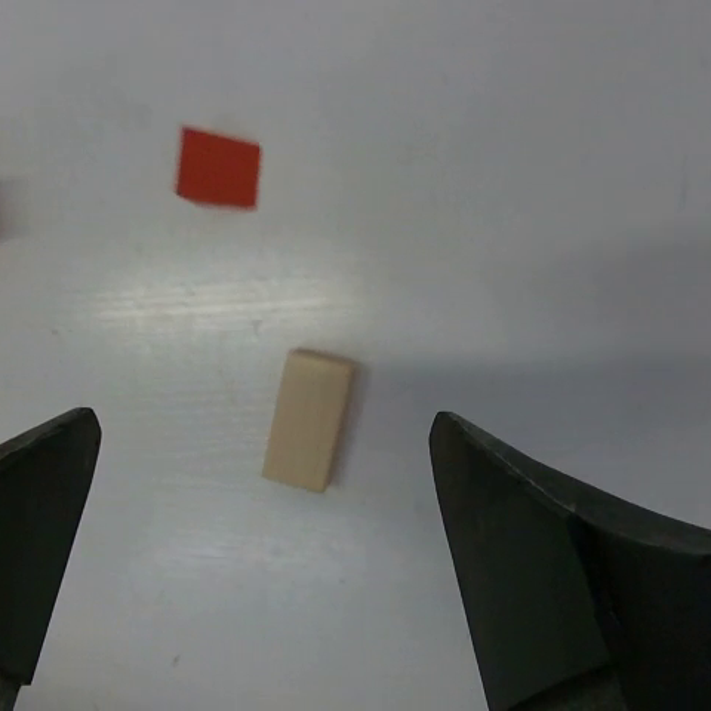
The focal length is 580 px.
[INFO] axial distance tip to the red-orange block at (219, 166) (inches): 6.1
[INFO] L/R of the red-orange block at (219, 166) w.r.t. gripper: left
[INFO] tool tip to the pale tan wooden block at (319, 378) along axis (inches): 2.9
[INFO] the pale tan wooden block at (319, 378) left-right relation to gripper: right
